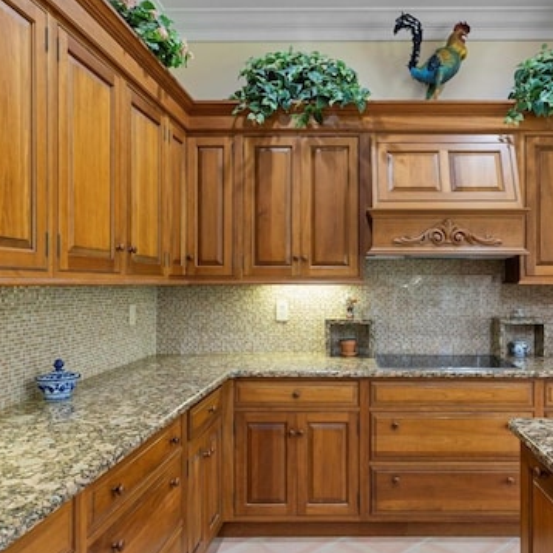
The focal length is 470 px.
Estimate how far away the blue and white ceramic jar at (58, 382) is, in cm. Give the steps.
Edge pixels: (69, 370), (44, 399)
True size ~ 15.5 cm
Size in the image = sqrt((69 - 44)**2 + (399 - 370)**2) = 38 px
Depth = focal length * true size / size in the image = 470 * 15.5 / 38 = 191.7 cm
